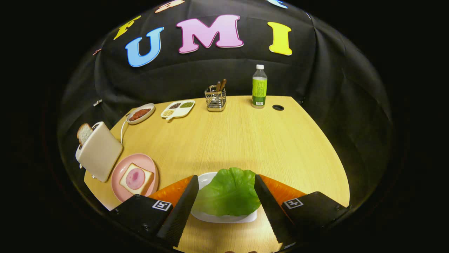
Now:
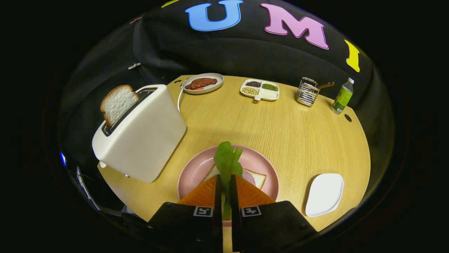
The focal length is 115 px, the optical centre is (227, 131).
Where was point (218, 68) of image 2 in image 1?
[154, 98]
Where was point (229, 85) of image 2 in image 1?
[158, 112]
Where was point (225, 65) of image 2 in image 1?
[158, 94]
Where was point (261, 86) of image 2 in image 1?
[180, 106]
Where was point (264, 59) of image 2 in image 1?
[184, 81]
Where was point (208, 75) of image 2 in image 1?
[145, 106]
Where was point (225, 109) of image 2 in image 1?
[147, 132]
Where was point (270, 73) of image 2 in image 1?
[195, 90]
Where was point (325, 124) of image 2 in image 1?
[235, 123]
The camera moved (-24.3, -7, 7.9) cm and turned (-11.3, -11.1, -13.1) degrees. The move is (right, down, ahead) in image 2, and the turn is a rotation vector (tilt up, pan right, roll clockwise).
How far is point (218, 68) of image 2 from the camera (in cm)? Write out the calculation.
Same point in image 1: (154, 98)
Lens distortion: too large to triangulate
Estimated depth ≈ 59.0 cm
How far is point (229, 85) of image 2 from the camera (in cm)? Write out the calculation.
Same point in image 1: (158, 112)
Lens distortion: too large to triangulate
Estimated depth ≈ 49.9 cm
